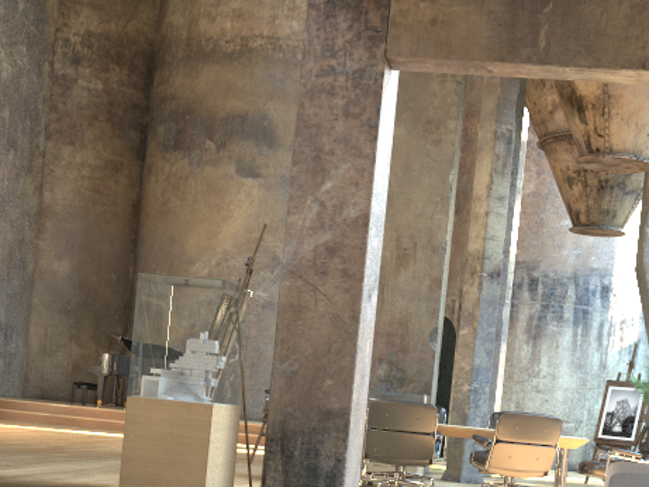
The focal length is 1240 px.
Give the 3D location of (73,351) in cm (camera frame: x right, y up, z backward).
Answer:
(-488, -211, -2422)

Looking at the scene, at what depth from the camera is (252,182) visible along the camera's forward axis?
76.4 feet

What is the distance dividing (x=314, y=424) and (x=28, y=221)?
52.1ft

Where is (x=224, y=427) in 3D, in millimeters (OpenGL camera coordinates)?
(-687, -1254, -8418)

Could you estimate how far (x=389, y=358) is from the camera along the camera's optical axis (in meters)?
15.9

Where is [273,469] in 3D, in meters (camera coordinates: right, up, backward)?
(-0.37, -1.64, -8.90)

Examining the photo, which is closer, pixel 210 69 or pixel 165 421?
pixel 165 421

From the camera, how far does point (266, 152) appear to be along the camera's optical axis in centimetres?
2334

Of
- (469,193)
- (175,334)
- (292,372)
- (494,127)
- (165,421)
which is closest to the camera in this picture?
(165,421)

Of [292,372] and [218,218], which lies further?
[218,218]

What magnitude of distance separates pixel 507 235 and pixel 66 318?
10.6 metres

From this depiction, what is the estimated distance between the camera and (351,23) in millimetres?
9264

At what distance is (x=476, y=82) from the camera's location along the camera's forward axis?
23.2 m

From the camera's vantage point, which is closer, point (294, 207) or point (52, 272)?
point (294, 207)

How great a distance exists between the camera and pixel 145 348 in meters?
44.8

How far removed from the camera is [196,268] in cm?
2333

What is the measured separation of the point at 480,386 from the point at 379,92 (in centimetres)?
646

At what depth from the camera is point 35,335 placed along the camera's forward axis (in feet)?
78.5

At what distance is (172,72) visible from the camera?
2451cm

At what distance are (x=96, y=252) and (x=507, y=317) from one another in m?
8.98

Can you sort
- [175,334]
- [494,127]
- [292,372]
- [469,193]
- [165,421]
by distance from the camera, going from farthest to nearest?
[175,334] → [469,193] → [494,127] → [292,372] → [165,421]

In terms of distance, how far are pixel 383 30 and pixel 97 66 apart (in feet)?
54.2

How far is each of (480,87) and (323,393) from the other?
1504 cm
